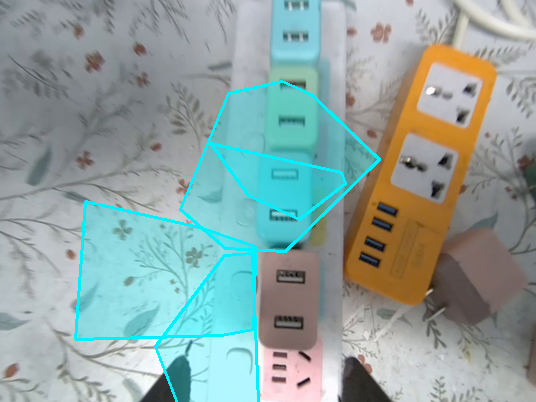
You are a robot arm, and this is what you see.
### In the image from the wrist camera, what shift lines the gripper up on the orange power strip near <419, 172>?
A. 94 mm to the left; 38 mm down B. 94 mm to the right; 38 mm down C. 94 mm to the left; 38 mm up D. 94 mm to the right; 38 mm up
D.

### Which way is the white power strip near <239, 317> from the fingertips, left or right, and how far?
19 mm to the left

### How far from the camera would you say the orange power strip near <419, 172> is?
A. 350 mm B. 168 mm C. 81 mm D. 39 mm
B.

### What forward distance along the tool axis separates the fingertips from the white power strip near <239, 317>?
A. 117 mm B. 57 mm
B.

